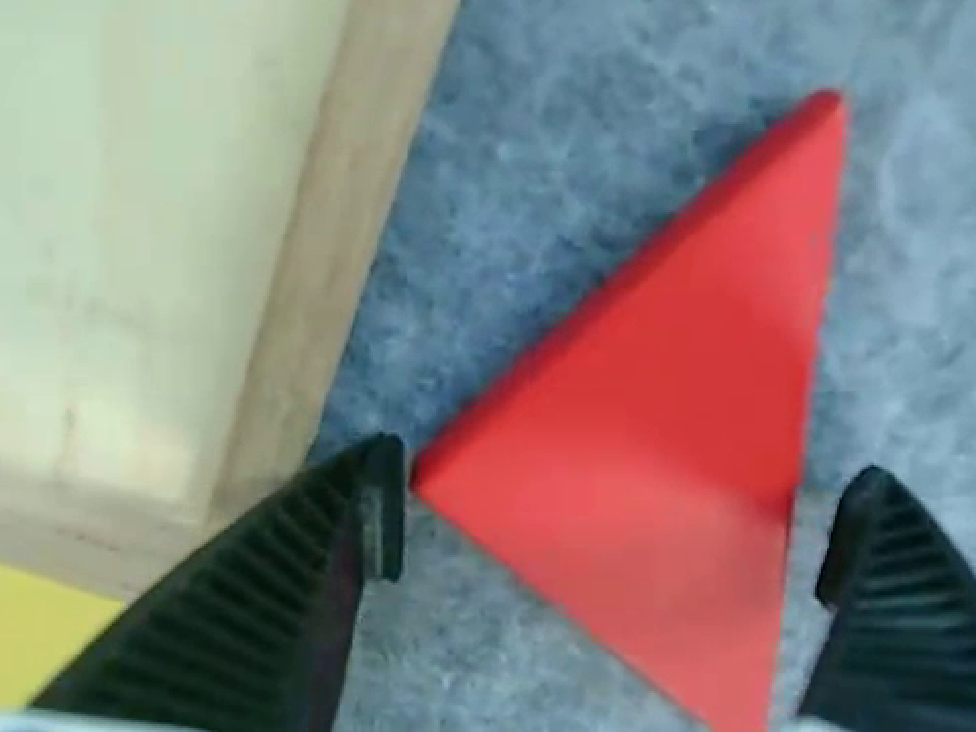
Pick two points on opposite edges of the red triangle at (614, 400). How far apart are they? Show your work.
Physical size ≈ 3.7 cm
Opposite edges: (497, 384), (803, 426)
Size in pixels = √((803 - 497)² + (426 - 384)²) = 309 px
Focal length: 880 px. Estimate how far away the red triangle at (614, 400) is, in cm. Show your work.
Depth = focal length × physical size / size in pixels = 880 × 3.7 / 309 = 10.5 cm
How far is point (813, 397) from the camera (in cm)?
11.5
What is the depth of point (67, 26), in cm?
9.8
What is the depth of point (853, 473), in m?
0.119
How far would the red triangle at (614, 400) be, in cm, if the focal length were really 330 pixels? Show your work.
Depth = focal length × physical size / size in pixels = 330 × 3.7 / 309 = 4.0 cm
